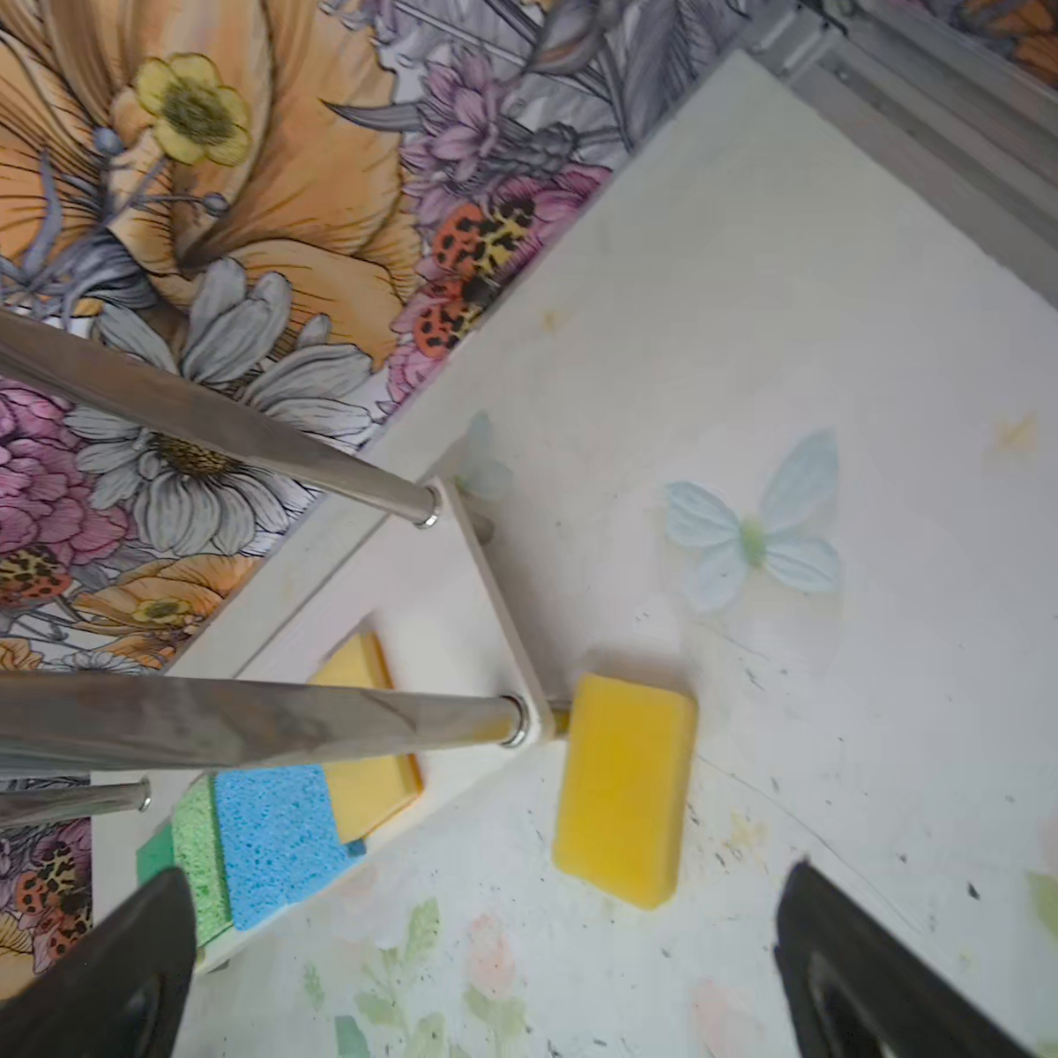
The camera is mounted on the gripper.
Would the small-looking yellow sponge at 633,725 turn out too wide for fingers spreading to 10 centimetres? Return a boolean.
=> False
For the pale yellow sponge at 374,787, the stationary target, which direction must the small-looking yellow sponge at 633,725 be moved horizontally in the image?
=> Left.
